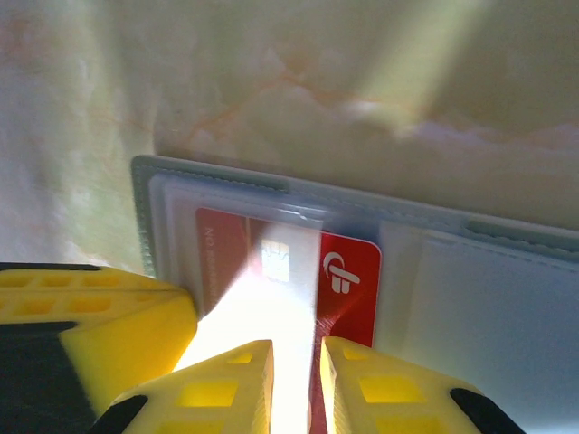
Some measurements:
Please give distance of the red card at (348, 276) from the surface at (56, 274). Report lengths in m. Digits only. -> 0.092
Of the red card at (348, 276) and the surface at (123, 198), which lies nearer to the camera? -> red card at (348, 276)
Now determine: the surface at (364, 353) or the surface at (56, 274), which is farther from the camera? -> surface at (56, 274)
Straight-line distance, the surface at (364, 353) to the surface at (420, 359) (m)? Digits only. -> 0.016
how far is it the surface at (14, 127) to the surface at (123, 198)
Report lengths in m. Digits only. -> 0.080
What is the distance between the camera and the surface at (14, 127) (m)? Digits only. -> 0.164
